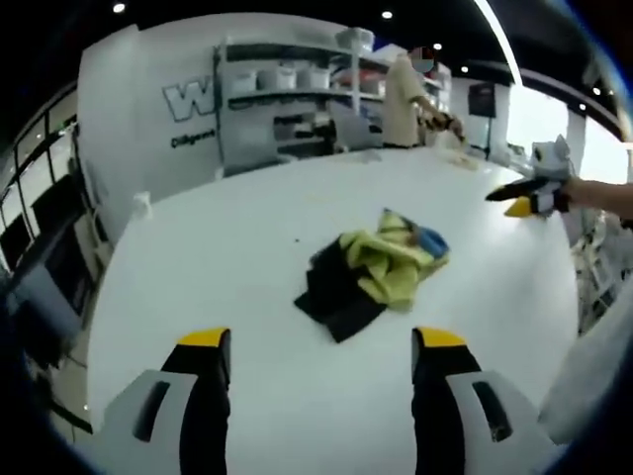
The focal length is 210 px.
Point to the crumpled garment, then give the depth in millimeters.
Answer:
[371, 269], 332 millimeters

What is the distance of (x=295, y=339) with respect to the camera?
9.88 inches

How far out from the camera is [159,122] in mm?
1493

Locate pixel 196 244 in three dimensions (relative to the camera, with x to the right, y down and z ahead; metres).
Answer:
(-0.297, 0.016, 0.438)

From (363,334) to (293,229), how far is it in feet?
0.988

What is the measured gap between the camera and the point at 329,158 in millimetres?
1110

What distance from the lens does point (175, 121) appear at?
1.595 m

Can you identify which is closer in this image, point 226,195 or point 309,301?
point 309,301

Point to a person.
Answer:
(403,99)

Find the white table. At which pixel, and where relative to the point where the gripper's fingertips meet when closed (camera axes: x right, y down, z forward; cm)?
[227,247], offset (-20.1, -2.9, 30.3)

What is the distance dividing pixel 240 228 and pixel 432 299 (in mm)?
445

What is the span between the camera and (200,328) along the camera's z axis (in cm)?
25.5

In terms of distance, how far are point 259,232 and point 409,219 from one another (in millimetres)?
379

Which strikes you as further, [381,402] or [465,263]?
[465,263]

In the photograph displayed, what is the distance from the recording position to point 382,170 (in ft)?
3.004

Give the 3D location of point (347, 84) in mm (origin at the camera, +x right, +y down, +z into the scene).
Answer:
(294, -1719, 1893)

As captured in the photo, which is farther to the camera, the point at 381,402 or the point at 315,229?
the point at 315,229

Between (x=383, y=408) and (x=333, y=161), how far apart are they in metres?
1.067

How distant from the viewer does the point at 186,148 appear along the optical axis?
1816mm

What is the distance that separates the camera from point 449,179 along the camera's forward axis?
853mm
